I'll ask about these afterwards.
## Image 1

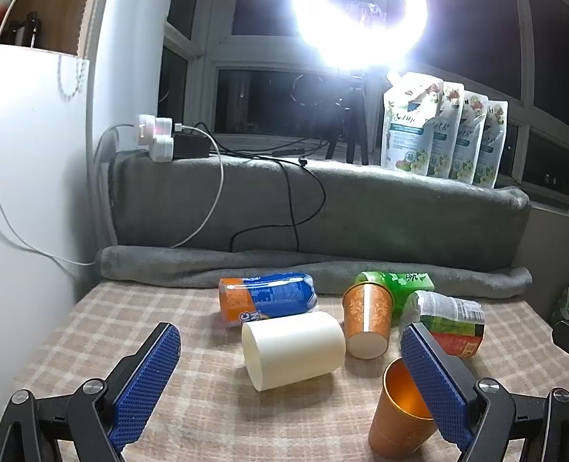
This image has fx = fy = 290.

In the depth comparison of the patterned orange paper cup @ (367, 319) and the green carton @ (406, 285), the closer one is the patterned orange paper cup.
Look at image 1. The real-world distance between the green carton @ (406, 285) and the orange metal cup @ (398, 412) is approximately 254 millimetres.
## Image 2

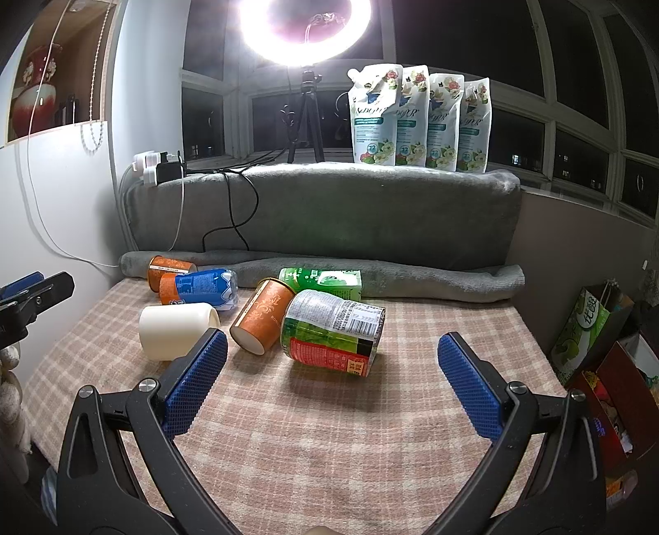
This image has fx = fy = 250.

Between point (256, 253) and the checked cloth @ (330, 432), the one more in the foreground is the checked cloth @ (330, 432).
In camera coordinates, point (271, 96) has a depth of 995 millimetres.
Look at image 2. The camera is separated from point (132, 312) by 347 millimetres.
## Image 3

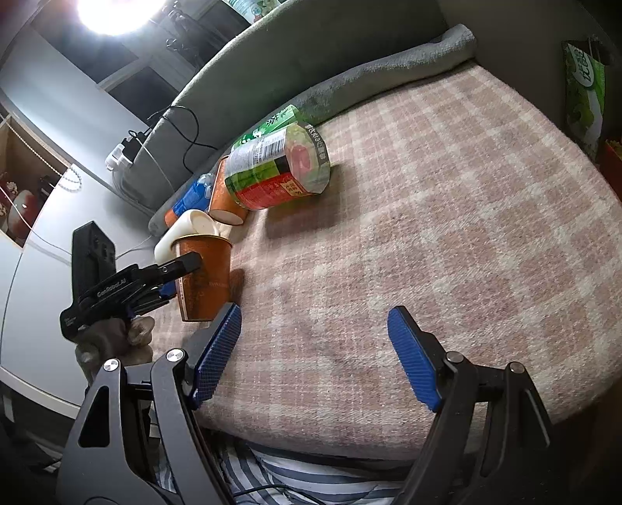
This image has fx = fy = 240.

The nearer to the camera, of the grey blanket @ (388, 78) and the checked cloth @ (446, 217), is the checked cloth.
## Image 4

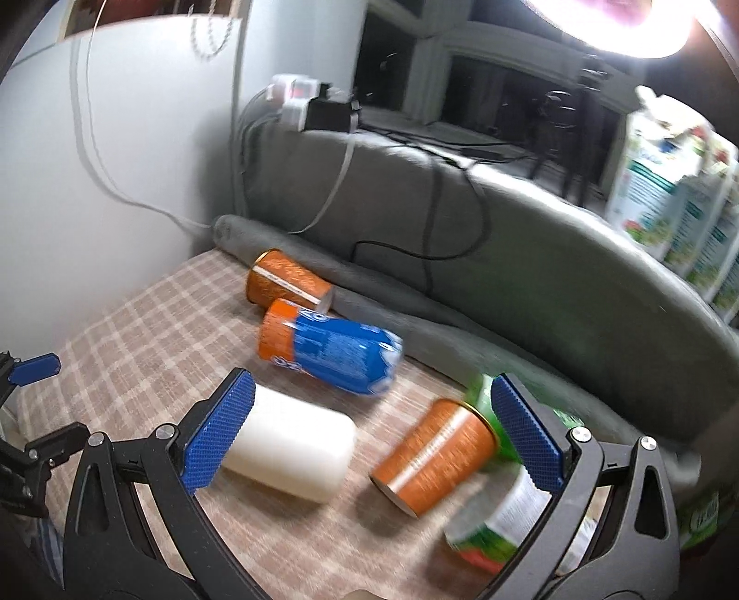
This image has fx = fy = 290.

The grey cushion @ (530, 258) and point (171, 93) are 500 millimetres apart.
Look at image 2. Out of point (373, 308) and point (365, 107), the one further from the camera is point (365, 107).
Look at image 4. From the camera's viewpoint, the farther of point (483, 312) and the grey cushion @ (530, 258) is point (483, 312).
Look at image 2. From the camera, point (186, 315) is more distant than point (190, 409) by 188 millimetres.
